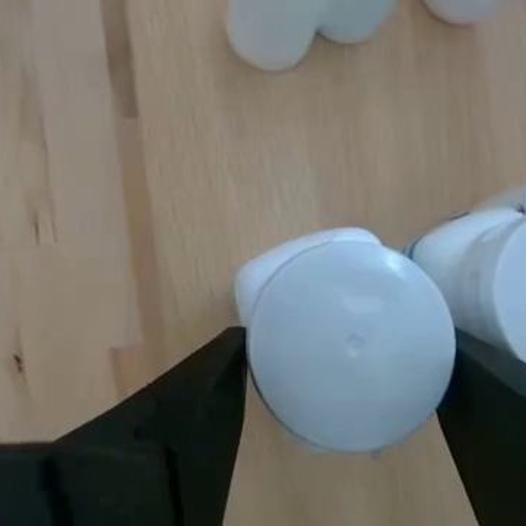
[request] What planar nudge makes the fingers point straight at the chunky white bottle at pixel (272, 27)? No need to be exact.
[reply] 1 in left / 3 in up
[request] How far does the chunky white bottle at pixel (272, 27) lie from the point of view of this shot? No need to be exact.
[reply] 6 in
